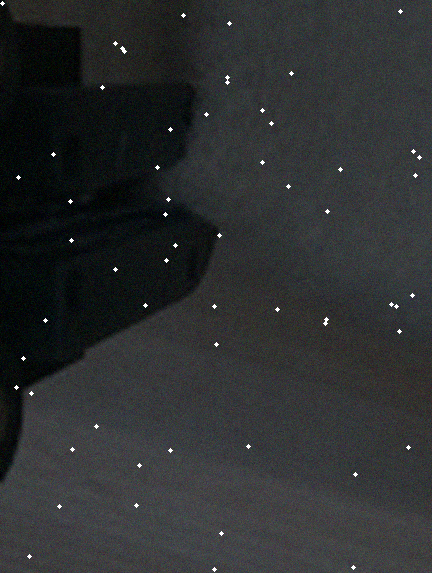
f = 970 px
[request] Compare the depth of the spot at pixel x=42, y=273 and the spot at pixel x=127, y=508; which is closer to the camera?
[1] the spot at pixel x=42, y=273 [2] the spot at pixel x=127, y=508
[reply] [1]
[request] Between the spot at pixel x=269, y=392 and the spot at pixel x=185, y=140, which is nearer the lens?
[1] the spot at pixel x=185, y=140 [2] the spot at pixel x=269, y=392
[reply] [1]
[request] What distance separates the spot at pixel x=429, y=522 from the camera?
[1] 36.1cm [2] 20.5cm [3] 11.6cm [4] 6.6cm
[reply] [2]
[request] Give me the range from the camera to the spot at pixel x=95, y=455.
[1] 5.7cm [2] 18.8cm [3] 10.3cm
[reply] [2]
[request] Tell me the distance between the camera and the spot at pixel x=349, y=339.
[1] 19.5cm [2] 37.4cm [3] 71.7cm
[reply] [1]
